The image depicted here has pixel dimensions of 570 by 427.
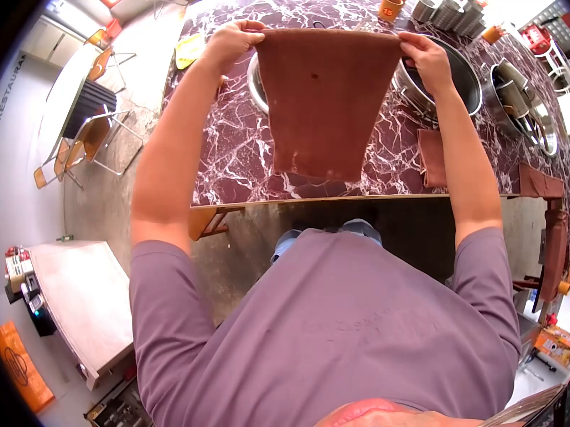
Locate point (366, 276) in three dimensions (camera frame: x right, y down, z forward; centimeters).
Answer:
(12.5, 9.9, 31.2)

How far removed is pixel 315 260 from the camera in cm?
34.9

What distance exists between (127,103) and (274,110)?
7.070ft

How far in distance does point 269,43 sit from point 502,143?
3.245ft

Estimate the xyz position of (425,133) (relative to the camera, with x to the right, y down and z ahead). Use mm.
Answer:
(452, -269, 572)

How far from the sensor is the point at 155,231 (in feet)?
0.79

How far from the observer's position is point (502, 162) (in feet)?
1.77

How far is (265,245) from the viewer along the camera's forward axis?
4.809 ft

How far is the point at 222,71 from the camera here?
10.58 inches

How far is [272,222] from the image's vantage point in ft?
4.76

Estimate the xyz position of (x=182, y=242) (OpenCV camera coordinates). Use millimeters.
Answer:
(-136, 37, 265)

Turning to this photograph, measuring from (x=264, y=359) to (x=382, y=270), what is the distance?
0.23 metres

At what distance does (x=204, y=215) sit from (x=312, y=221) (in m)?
0.67

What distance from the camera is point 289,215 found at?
4.729 ft

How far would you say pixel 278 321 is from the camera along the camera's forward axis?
0.24m

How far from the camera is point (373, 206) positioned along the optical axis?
4.406ft

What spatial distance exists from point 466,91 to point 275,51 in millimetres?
735
